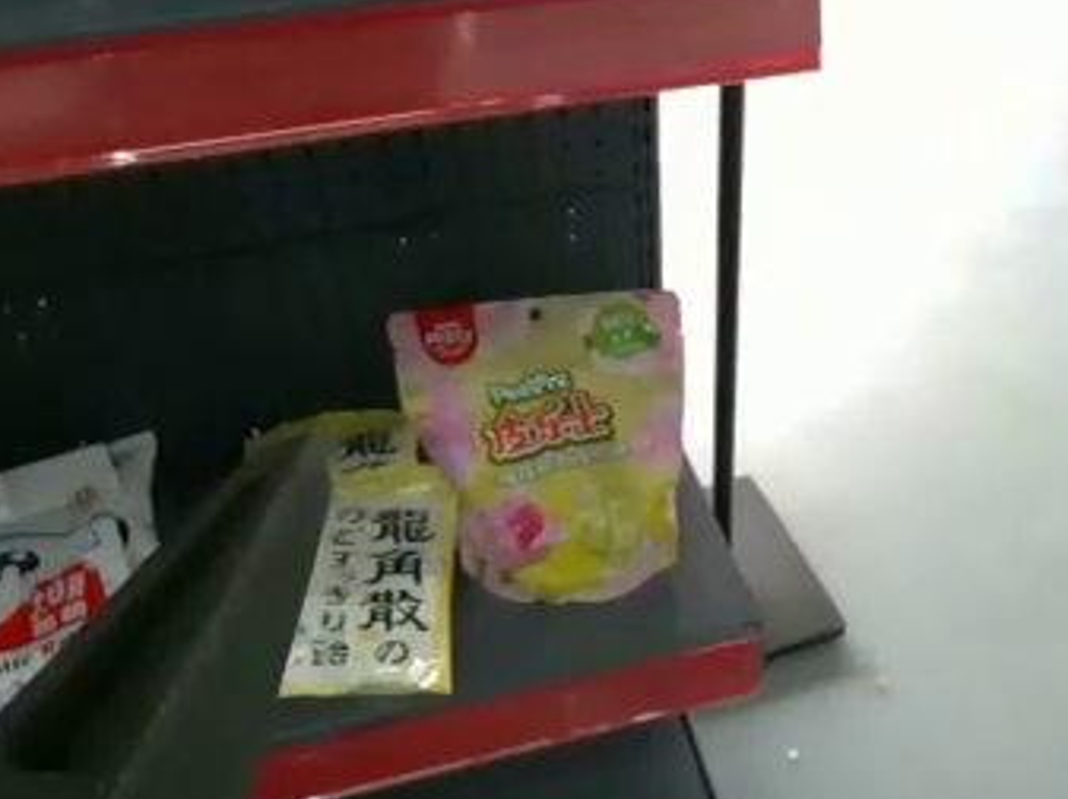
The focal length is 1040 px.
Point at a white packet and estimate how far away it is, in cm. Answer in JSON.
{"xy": [7, 540], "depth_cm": 68.5}
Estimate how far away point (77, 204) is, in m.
0.672
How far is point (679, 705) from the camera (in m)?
0.708
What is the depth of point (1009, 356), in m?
1.731
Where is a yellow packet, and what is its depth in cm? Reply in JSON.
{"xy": [543, 375], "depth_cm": 62.1}
